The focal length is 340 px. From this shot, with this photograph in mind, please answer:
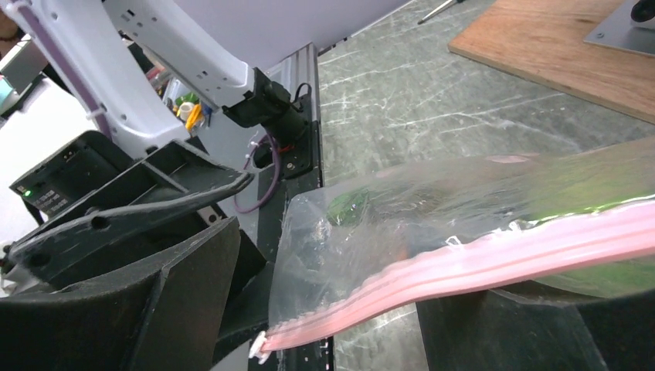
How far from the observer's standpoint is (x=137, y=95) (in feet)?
1.04

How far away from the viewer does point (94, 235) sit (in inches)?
6.68

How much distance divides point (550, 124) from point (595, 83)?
6.0cm

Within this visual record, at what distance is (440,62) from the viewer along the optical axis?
1.757 feet

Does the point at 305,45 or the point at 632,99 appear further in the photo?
the point at 305,45

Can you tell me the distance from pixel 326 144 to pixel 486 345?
51.6cm

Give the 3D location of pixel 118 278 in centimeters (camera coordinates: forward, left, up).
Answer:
(8.2, 5.3, -2.3)

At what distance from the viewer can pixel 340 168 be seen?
1.731ft

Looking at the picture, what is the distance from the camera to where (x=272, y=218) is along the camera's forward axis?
0.54m

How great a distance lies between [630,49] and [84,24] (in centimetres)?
55.2

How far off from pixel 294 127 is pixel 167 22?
0.815ft

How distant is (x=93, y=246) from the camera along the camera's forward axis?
0.559ft

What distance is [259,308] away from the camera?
9.34 inches

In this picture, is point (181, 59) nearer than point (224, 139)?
Yes

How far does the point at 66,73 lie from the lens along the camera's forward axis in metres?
0.29

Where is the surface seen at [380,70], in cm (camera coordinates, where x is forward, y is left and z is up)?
(60.7, -8.5, 20.5)

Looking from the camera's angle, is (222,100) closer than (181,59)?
No

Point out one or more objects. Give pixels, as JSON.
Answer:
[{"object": "pink zip strip", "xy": [494, 259]}]
